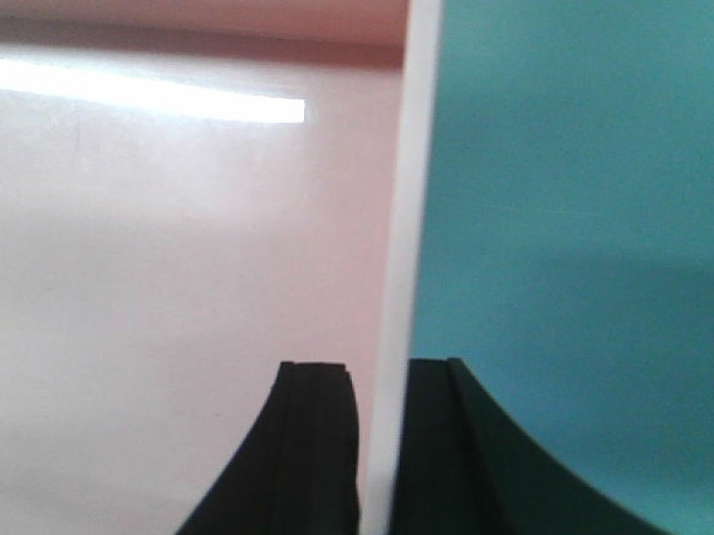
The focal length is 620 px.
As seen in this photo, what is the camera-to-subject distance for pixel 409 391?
98 mm

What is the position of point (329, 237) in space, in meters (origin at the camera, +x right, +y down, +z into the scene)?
(-0.008, -0.009, 0.190)

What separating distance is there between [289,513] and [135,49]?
0.166m

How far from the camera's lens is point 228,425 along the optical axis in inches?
7.86

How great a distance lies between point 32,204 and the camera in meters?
0.204

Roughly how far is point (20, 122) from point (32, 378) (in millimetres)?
83

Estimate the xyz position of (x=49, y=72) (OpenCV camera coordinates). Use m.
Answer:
(-0.098, -0.063, 0.200)

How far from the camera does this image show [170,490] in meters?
0.206

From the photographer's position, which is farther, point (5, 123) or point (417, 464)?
point (5, 123)

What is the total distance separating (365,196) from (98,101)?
90 millimetres

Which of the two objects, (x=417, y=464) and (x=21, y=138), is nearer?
(x=417, y=464)

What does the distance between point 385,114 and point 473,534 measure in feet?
0.455

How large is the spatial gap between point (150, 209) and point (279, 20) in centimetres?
7.1

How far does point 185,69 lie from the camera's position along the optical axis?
0.192 meters

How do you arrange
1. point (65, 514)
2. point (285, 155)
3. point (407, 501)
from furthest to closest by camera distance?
point (65, 514) > point (285, 155) > point (407, 501)

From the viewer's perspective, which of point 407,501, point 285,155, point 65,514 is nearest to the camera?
point 407,501

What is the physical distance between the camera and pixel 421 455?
8.5 centimetres

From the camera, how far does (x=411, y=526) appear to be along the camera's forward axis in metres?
0.074

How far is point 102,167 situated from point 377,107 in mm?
89

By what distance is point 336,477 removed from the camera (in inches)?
3.11

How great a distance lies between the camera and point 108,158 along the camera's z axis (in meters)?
0.198

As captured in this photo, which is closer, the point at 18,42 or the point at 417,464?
the point at 417,464

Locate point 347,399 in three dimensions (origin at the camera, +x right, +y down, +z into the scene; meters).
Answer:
(-0.001, 0.020, 0.097)
